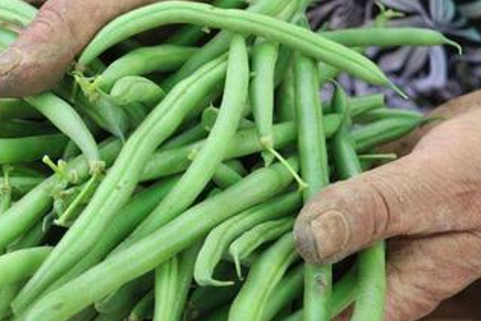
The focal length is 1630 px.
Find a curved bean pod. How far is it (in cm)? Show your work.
Pixel: (233, 26)
Opposite edges: (108, 23), (385, 75)
Size in pixels = √((385 − 108)² + (75 − 23)²) = 282 px
Real size ≈ 10.3 cm
Depth = focal length × real size ÷ size in pixels = 1630 × 10.3 ÷ 282 = 59.5 cm
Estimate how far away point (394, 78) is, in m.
0.780
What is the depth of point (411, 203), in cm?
56.4
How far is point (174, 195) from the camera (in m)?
0.564
